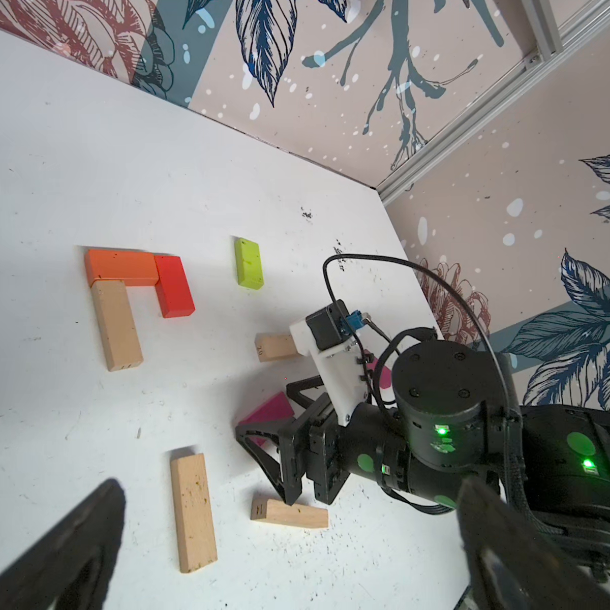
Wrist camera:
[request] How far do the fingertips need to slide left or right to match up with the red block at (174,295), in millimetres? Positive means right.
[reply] -115
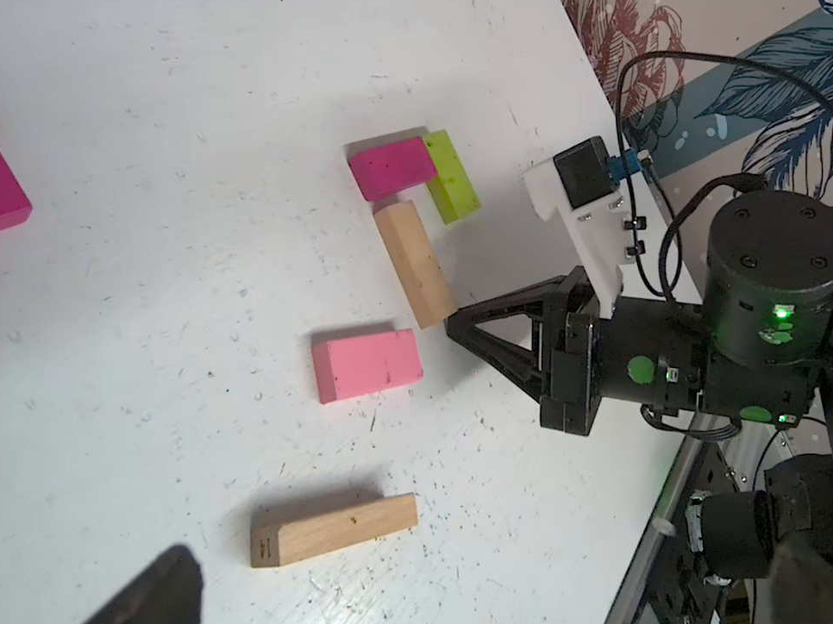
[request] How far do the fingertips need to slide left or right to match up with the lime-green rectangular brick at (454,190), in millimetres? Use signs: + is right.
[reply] -19
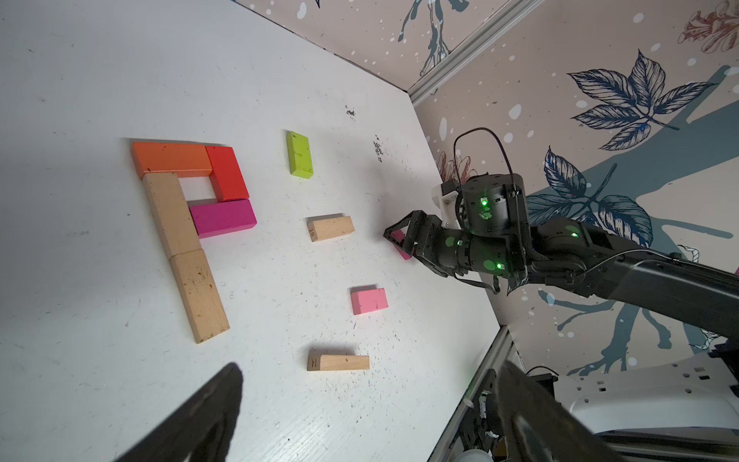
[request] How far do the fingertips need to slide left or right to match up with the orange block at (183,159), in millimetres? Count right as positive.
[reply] -184
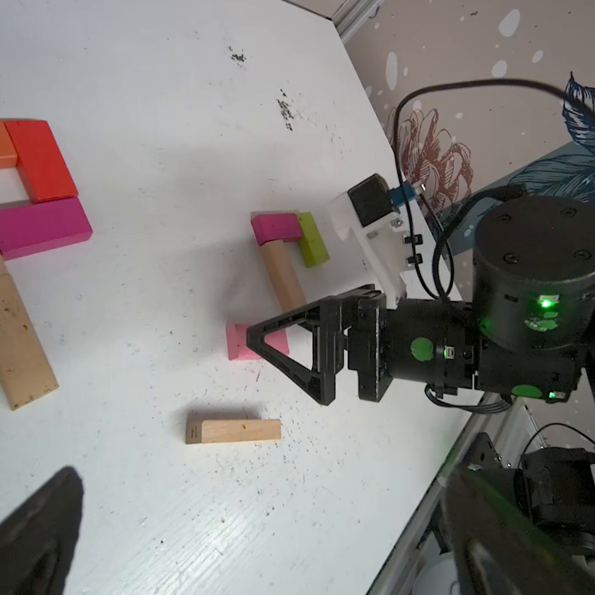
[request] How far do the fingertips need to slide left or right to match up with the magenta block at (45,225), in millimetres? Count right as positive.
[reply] -149
